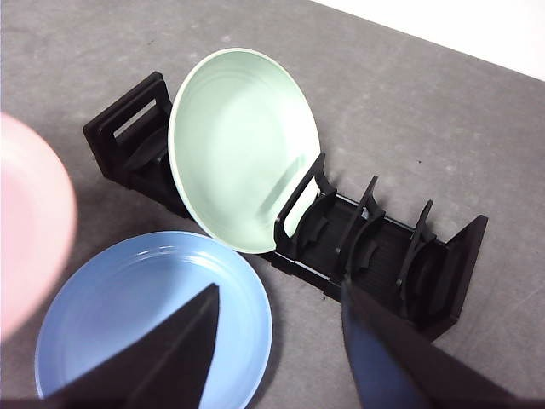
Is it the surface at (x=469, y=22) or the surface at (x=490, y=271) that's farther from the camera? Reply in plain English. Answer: Checking the surface at (x=469, y=22) against the surface at (x=490, y=271), the farther from the camera turns out to be the surface at (x=469, y=22).
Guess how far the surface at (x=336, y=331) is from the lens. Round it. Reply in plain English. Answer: The range from the camera to the surface at (x=336, y=331) is 37cm.
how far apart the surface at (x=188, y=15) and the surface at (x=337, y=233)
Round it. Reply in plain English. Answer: The surface at (x=337, y=233) lies at a distance from the surface at (x=188, y=15) of about 49cm.
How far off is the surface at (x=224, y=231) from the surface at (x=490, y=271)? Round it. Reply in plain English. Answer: The actual distance between the surface at (x=490, y=271) and the surface at (x=224, y=231) is close to 29cm.
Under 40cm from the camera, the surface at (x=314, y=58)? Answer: no
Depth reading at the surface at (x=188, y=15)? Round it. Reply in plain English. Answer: Measured from the camera, the surface at (x=188, y=15) is 68cm away.
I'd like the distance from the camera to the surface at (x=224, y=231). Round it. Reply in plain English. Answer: The image puts the surface at (x=224, y=231) at a depth of 36cm.
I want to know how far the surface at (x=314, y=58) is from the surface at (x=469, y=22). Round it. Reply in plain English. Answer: Measured in 3D, the distance from the surface at (x=314, y=58) to the surface at (x=469, y=22) is 26cm.
